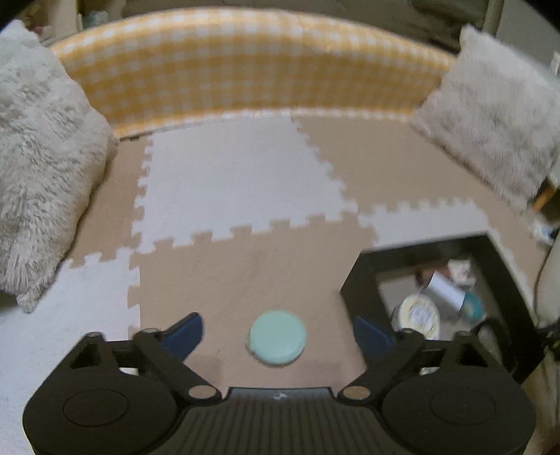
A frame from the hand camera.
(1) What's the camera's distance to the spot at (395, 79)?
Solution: About 433 mm.
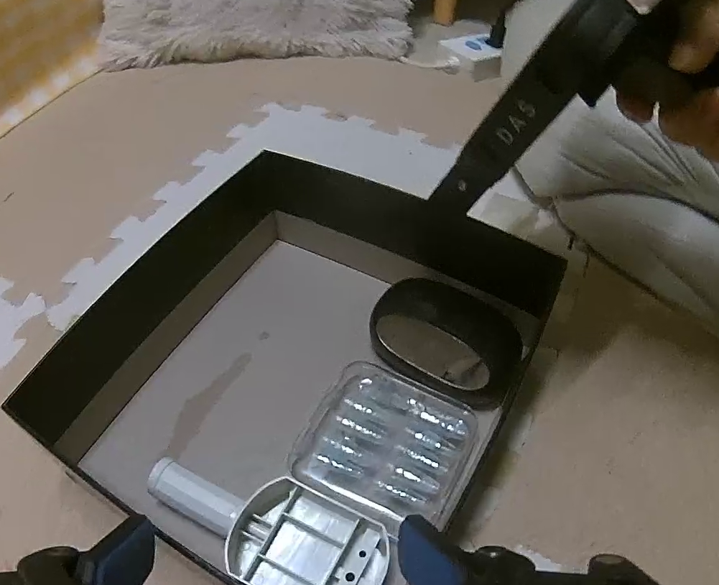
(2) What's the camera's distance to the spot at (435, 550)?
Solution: About 110 mm.
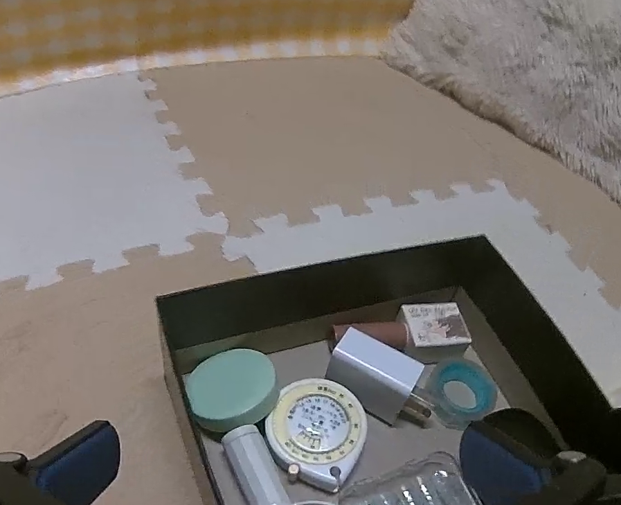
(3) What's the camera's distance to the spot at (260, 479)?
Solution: About 219 mm.
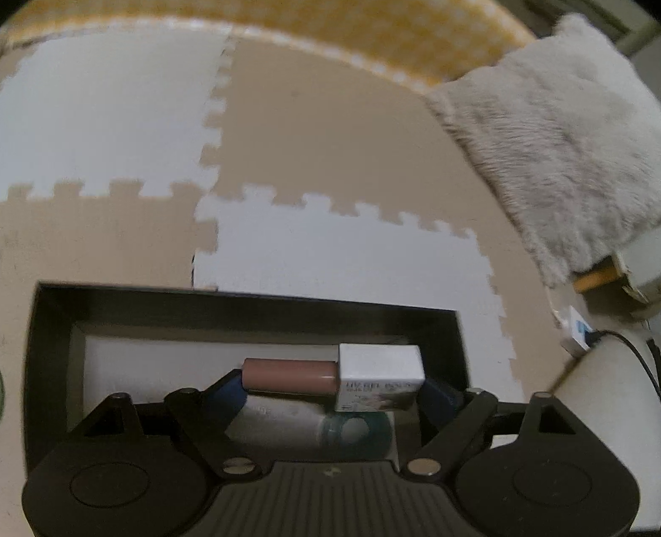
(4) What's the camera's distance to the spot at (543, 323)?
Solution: About 340 mm.
